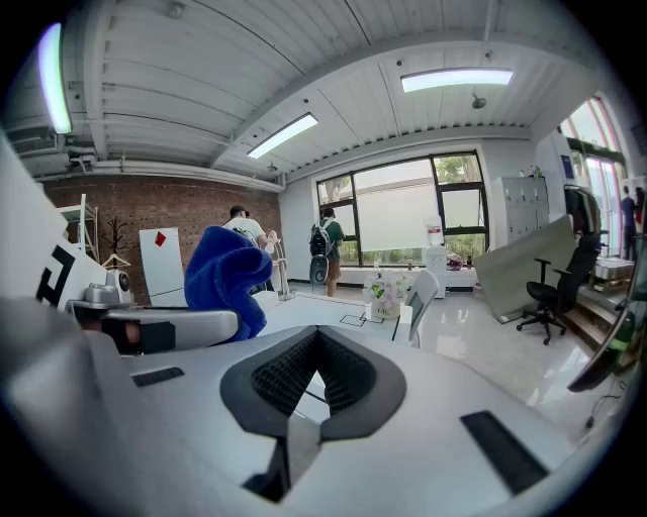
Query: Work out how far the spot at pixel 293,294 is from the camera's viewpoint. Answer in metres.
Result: About 0.957 m.
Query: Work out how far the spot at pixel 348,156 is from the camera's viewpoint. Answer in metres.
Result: About 2.780 m.
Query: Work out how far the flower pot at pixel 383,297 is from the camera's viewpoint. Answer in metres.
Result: About 0.523 m.
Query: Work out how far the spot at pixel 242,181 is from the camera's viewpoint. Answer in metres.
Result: About 2.785 m.
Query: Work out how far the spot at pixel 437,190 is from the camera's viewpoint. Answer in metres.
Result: About 2.364 m.
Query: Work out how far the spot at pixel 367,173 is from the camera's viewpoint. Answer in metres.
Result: About 3.056 m.
